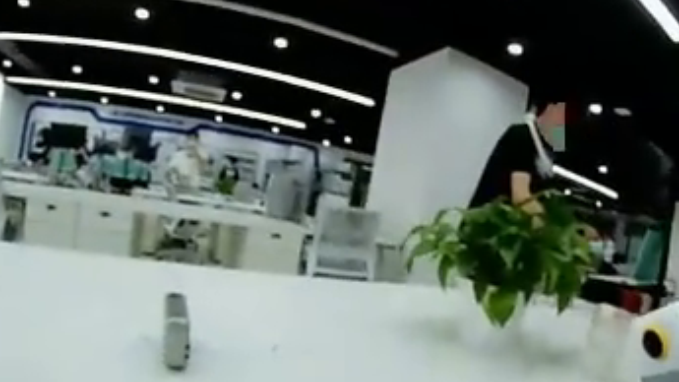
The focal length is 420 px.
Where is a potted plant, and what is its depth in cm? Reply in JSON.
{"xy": [516, 256], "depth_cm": 71.1}
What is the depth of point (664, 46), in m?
2.299
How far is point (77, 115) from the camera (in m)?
4.660
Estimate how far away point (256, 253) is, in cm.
274.9
